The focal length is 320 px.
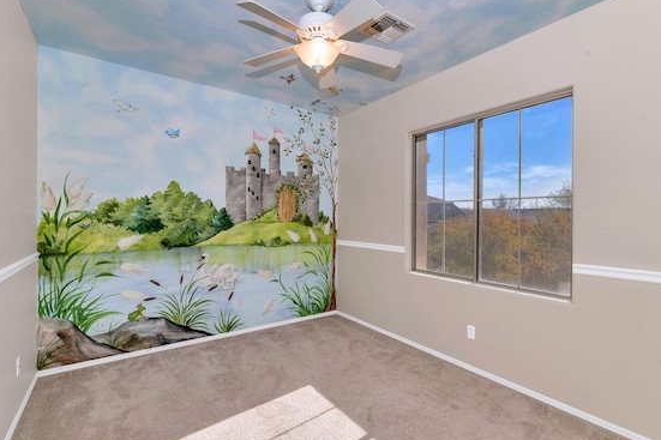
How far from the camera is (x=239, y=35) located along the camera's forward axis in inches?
97.6

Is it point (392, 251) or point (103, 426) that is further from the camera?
point (392, 251)

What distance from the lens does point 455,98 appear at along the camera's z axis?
293 centimetres

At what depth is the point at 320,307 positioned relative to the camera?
14.3 ft

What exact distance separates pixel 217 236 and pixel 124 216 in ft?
2.88

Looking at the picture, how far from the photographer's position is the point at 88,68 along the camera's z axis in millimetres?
2937

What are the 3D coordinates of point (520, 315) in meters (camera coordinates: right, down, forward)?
(1.45, 0.73, 2.42)

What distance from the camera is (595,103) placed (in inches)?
80.5

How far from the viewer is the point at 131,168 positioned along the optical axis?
3134 millimetres

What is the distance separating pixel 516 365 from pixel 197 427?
2307mm

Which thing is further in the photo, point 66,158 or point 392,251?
point 392,251

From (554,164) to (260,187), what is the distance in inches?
115

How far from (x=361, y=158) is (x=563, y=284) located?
8.28ft

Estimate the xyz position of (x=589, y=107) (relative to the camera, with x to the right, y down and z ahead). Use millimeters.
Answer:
(1696, -736, 2071)

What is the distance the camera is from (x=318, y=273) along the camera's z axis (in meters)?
4.35

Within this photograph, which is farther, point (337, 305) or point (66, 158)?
point (337, 305)

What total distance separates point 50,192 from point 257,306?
2.19 meters

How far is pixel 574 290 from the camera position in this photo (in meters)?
2.14

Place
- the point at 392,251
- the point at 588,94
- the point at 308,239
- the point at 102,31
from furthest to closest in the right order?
the point at 308,239 → the point at 392,251 → the point at 102,31 → the point at 588,94

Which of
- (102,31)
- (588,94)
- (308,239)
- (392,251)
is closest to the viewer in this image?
(588,94)

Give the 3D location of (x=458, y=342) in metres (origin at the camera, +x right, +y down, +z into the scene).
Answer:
(1.15, 1.09, 2.85)

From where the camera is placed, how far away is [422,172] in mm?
3413

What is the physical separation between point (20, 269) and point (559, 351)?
3689 mm
